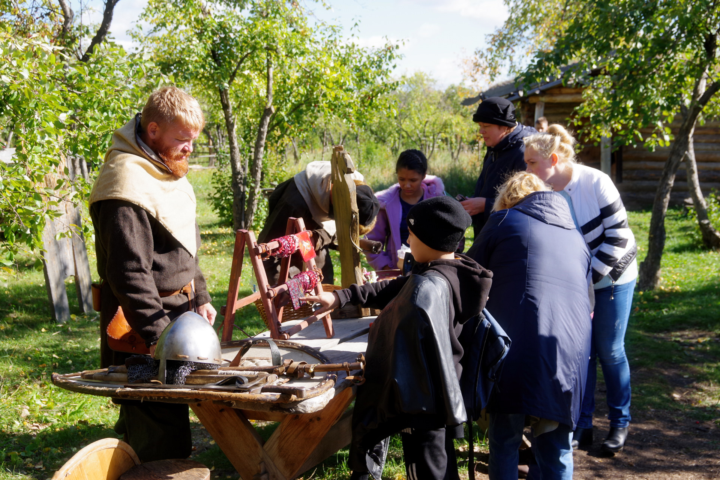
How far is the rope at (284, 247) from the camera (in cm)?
299.0
